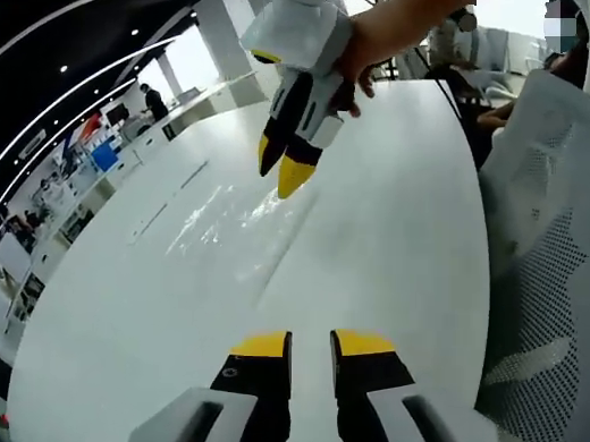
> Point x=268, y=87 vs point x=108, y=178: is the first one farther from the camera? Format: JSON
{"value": true}
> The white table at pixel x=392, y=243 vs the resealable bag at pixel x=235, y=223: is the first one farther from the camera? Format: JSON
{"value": false}
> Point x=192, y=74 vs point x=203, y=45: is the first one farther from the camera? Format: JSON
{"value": true}
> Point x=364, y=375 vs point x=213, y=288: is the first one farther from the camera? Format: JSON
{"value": false}
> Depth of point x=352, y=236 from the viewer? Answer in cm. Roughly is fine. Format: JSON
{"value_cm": 26}
